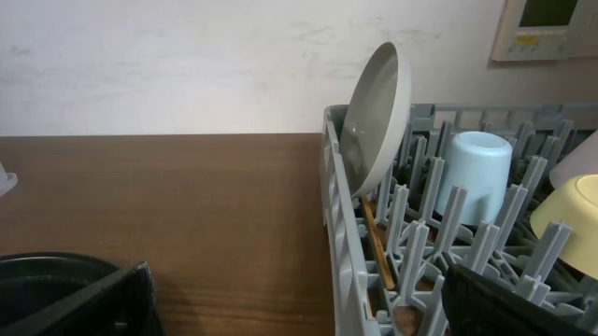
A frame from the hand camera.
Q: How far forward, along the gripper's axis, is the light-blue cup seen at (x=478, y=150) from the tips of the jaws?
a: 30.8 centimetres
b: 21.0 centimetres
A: b
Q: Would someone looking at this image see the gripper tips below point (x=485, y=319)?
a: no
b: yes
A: a
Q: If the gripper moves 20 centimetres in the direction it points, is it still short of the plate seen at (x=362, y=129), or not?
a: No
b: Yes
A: b
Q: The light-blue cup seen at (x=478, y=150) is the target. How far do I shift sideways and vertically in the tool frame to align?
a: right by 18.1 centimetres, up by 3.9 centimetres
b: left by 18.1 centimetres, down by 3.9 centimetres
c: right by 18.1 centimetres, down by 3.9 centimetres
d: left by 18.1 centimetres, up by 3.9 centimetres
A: c
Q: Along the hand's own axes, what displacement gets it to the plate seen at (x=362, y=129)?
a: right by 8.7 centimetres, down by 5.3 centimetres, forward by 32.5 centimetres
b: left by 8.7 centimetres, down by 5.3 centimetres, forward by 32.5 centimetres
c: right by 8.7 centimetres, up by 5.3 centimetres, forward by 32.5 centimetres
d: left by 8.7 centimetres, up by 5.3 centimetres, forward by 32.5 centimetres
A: a
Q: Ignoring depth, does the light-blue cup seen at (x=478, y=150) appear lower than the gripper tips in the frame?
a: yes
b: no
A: b
